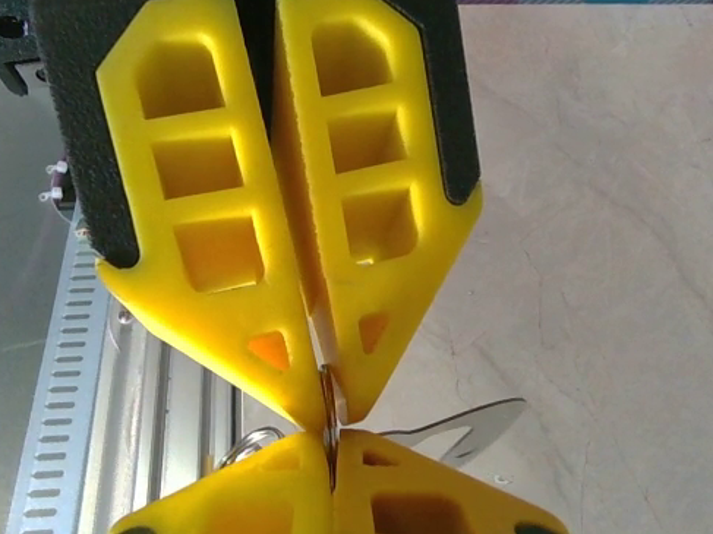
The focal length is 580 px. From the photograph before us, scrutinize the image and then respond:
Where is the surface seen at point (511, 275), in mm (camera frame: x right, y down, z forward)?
(121, 7, 460)

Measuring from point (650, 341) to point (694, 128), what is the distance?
260mm

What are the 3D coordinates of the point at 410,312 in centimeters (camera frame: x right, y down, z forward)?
(0.8, 0.6, 8.4)

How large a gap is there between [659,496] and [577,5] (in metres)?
0.545

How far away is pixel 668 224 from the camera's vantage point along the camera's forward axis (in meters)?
0.504

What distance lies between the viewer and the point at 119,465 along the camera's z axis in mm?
352

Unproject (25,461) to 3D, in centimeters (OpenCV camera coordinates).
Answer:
(-20.6, 12.2, 34.8)

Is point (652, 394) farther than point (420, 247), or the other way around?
point (652, 394)

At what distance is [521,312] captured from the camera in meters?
0.444

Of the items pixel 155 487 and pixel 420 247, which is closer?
pixel 420 247

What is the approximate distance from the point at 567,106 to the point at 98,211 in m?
0.579

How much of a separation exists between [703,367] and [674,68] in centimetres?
35.7

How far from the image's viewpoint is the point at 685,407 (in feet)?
1.360

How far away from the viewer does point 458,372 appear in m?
0.412

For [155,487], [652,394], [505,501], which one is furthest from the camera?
[652,394]

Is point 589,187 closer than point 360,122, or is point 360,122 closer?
point 360,122

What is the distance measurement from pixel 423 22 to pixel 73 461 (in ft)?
1.197

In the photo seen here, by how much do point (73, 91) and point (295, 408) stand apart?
0.171 feet

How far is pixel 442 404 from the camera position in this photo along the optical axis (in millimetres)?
398

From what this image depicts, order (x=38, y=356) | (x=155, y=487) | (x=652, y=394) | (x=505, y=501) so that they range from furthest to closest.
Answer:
(x=652, y=394) → (x=38, y=356) → (x=155, y=487) → (x=505, y=501)

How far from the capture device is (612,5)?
68.3cm

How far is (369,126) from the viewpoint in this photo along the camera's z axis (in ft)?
0.269

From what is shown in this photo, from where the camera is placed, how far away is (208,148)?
0.077 metres
